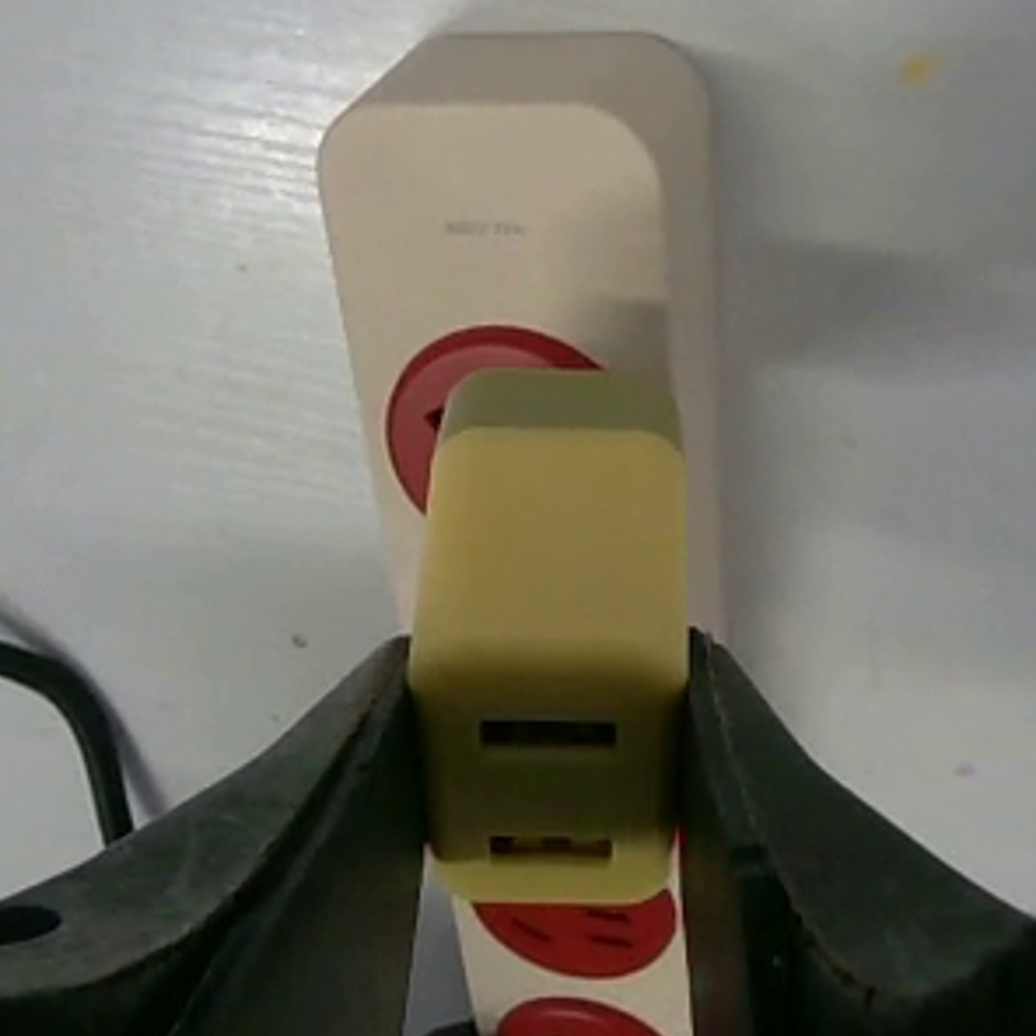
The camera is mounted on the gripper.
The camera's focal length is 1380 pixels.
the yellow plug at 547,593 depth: 13.1 cm
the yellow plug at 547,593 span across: 2.5 cm
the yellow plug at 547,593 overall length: 5.7 cm
